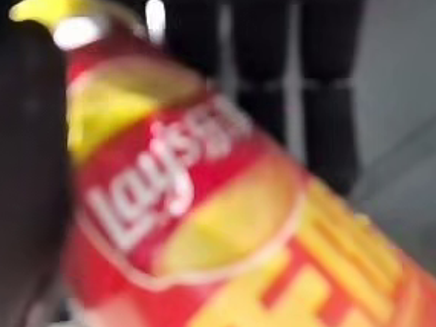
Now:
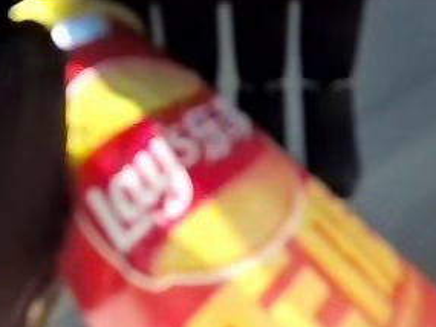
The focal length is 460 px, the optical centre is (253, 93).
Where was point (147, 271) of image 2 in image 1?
moved
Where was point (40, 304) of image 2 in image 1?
on the gripper
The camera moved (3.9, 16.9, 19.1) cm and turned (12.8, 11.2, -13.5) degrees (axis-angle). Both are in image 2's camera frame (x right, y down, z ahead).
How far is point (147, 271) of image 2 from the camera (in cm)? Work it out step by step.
In image 1: it moved, so can't triangulate
Depth ≈ 7.1 cm
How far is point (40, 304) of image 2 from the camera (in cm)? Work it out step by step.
In image 1: it moves with the camera, so can't triangulate
Depth ≈ 7.3 cm
